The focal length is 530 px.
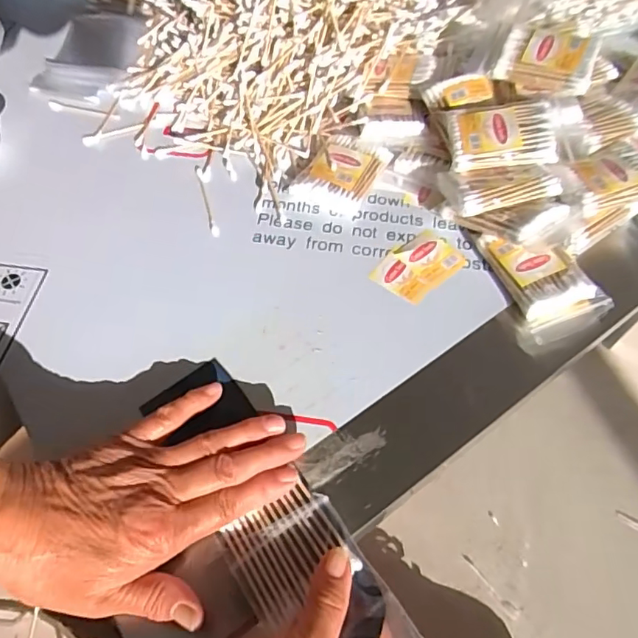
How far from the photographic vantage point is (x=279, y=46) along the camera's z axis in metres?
0.456

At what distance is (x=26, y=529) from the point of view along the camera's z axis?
26.1 cm

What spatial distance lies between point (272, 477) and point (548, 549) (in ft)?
1.939

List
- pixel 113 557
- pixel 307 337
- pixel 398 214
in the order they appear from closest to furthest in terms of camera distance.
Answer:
1. pixel 113 557
2. pixel 307 337
3. pixel 398 214

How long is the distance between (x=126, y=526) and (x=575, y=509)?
2.280 ft

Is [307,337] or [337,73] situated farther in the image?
[337,73]

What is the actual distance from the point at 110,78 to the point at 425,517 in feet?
2.197

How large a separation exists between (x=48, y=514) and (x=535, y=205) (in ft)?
1.205

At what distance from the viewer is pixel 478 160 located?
15.88 inches

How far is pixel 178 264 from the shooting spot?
19.51 inches

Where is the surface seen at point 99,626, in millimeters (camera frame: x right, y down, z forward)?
(-223, 312, 539)

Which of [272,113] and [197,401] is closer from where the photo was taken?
[197,401]

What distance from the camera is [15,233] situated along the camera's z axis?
500 mm

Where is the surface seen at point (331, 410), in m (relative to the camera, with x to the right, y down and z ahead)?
(0.008, 0.060, 0.347)

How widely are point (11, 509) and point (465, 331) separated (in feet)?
0.972

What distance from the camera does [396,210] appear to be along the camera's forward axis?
437mm

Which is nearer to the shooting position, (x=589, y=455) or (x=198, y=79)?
(x=198, y=79)

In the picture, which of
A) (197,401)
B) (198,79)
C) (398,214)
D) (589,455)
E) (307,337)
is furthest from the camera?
(589,455)

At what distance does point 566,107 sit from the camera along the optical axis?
0.422 m

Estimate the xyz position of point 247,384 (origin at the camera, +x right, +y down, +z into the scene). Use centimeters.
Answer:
(-4.8, 4.4, 35.8)

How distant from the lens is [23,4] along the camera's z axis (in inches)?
23.08

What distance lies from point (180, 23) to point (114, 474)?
43.1cm

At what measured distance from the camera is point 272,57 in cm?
45.9
